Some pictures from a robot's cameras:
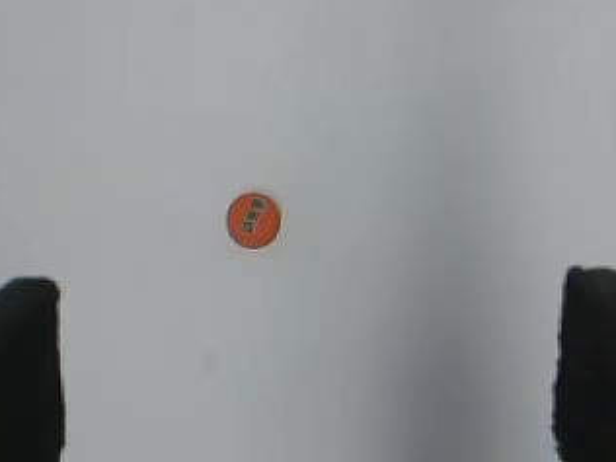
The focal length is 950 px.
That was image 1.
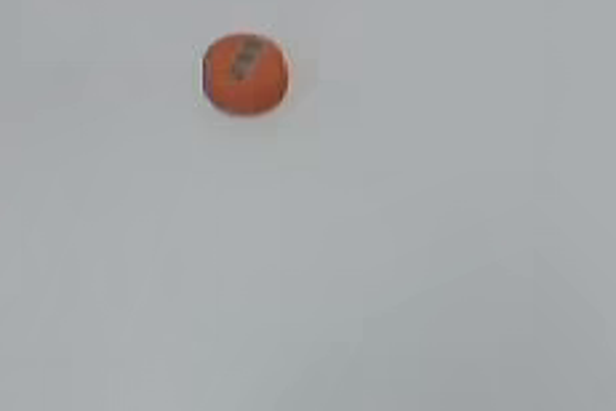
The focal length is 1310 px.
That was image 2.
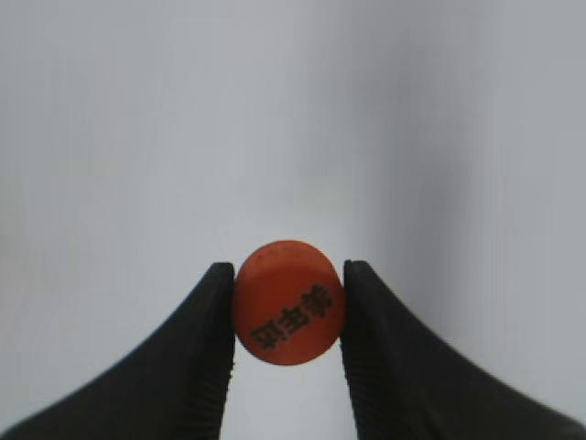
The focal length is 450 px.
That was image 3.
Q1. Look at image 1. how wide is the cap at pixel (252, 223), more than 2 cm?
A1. yes

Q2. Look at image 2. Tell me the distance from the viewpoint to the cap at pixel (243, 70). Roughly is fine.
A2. around 45 cm

